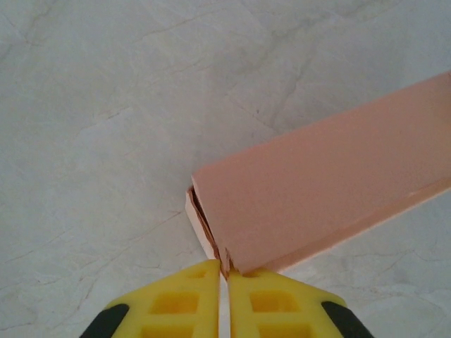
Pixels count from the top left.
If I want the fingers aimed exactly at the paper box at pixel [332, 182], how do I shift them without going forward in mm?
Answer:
41mm to the right / 23mm up
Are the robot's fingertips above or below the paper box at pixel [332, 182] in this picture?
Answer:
below
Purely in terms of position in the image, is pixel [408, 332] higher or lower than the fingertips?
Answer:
lower
